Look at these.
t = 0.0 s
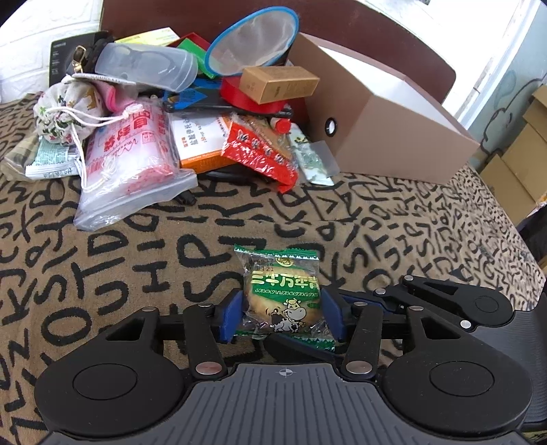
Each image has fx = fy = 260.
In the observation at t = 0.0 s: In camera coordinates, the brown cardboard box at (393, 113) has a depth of 25 cm.
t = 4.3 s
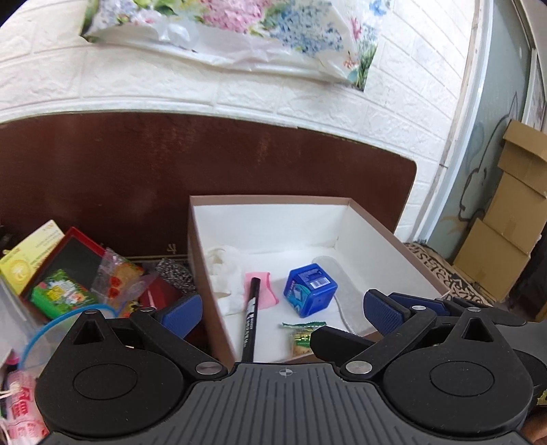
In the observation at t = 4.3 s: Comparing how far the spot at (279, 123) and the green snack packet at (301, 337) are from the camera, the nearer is the green snack packet at (301, 337).
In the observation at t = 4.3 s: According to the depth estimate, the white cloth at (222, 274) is 35 cm from the camera.
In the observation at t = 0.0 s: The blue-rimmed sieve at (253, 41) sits 17 cm from the camera.
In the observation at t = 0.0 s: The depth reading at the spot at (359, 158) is 31 cm.
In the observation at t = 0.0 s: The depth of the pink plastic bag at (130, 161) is 17 cm.
